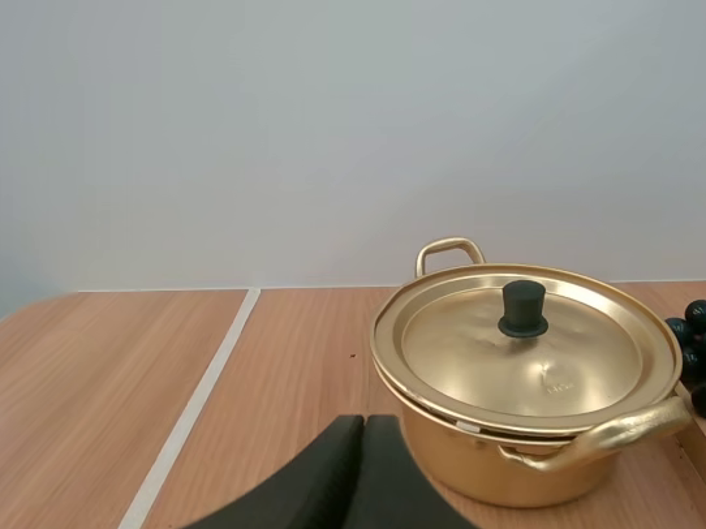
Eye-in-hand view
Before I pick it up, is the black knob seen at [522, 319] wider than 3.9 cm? no
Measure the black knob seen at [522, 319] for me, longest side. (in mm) around 31 mm
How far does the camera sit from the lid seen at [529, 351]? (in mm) around 269 mm
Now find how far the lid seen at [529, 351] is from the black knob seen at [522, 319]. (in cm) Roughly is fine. around 2 cm
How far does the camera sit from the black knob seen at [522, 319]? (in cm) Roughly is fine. around 28 cm
